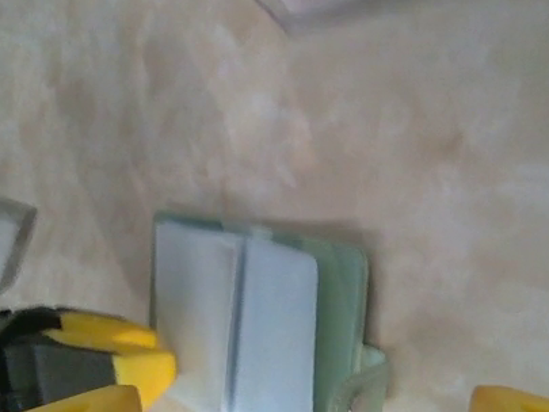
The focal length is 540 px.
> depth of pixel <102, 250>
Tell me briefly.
Roughly 0.392 m from the viewpoint.
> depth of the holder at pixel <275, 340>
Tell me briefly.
Roughly 0.235 m from the viewpoint.
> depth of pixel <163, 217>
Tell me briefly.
Roughly 0.327 m from the viewpoint.
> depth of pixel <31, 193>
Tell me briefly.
Roughly 0.498 m from the viewpoint.
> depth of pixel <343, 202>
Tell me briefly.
Roughly 0.230 m from the viewpoint.
